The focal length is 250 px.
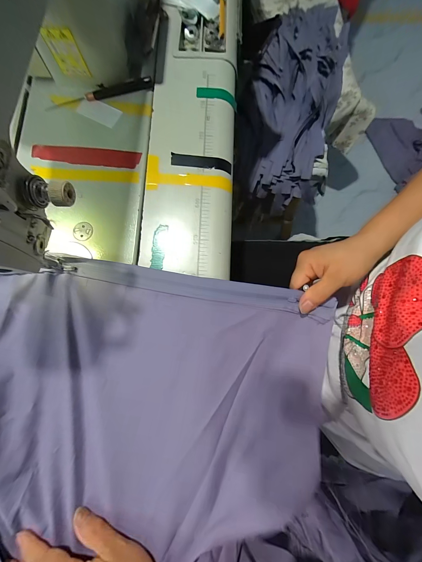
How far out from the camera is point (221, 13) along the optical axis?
0.386m

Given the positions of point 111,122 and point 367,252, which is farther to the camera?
point 111,122

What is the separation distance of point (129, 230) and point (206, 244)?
0.100 metres

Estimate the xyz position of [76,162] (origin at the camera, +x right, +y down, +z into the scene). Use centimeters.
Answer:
(-18.1, -16.0, 33.2)

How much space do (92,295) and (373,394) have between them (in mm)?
306

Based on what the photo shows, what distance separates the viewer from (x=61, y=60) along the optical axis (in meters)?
0.317

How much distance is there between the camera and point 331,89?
752 mm

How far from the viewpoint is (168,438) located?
0.868 ft

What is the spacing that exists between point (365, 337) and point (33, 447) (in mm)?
374

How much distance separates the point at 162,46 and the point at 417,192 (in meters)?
0.405

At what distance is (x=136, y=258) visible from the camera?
0.998 feet

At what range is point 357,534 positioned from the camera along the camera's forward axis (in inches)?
15.91

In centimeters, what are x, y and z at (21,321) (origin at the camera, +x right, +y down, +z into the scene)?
(-22.2, 4.7, 28.8)

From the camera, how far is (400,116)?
1.272m

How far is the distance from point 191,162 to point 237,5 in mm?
296

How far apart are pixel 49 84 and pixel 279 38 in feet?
2.346

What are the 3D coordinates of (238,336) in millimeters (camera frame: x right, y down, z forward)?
(32, 66, 292)

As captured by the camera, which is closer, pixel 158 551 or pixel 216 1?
pixel 158 551

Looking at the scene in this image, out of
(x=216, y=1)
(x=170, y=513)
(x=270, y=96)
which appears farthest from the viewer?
(x=270, y=96)

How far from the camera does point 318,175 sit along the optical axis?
0.701 meters

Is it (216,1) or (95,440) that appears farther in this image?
(216,1)

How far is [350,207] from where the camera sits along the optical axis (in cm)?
113.7

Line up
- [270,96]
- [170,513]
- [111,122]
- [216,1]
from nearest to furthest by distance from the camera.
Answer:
1. [170,513]
2. [111,122]
3. [216,1]
4. [270,96]
